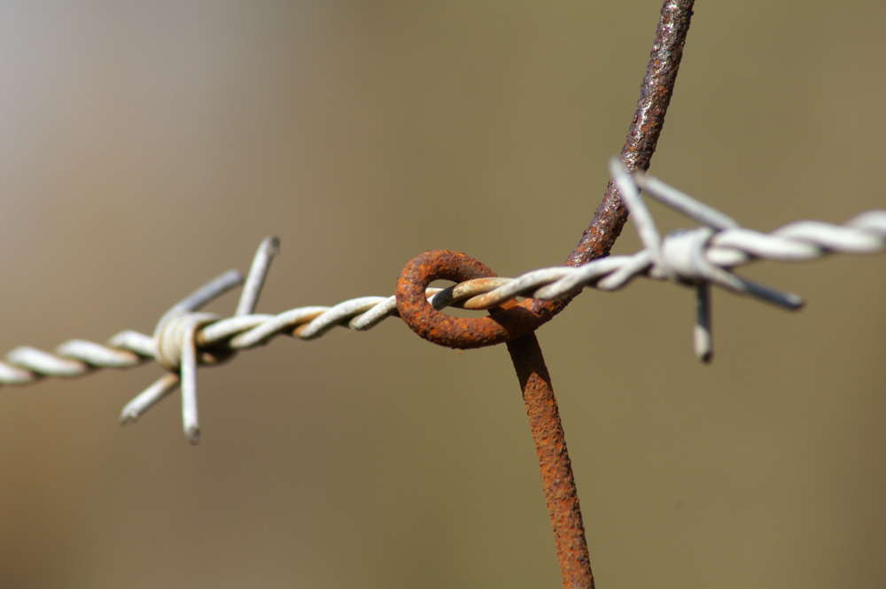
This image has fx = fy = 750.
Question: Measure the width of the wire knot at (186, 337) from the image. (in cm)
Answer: 1.3 centimeters

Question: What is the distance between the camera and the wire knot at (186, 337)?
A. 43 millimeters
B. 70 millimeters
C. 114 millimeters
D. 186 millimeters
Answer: C

